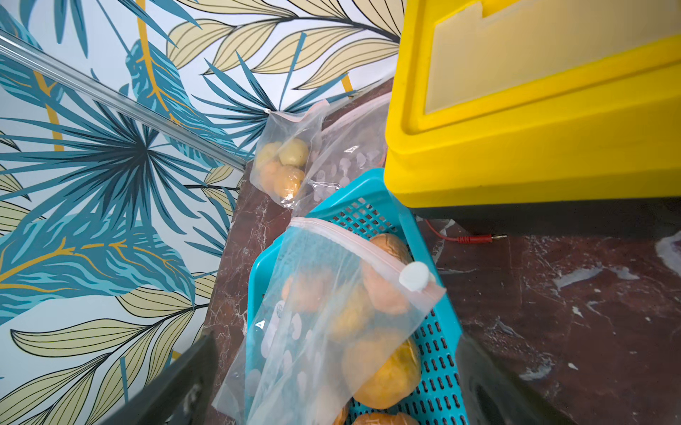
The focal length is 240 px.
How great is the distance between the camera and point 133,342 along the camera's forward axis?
1.988 feet

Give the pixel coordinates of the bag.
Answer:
(324, 331)

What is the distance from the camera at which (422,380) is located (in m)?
0.256

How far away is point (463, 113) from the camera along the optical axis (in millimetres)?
129

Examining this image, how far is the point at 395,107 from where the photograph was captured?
0.163 metres

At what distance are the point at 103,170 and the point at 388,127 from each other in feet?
2.545

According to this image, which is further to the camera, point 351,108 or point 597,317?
point 351,108

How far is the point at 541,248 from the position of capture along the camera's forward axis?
0.750ft

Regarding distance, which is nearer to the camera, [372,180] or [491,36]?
[491,36]

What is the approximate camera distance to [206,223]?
77.9cm

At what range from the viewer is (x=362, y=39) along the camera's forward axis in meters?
0.442

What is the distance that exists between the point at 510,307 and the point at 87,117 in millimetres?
932

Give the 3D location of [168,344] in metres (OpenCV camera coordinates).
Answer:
(-0.459, 0.348, 0.660)

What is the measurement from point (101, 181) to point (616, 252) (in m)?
0.926

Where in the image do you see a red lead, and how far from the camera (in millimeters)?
[475, 239], 264 millimeters

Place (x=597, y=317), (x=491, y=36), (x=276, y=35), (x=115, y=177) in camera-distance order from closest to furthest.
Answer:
(x=491, y=36)
(x=597, y=317)
(x=276, y=35)
(x=115, y=177)

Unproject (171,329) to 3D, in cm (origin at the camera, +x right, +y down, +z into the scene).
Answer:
(-45.7, 31.5, 67.0)

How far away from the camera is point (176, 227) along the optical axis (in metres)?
0.715

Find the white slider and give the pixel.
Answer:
(414,275)

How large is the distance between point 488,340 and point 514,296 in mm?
47
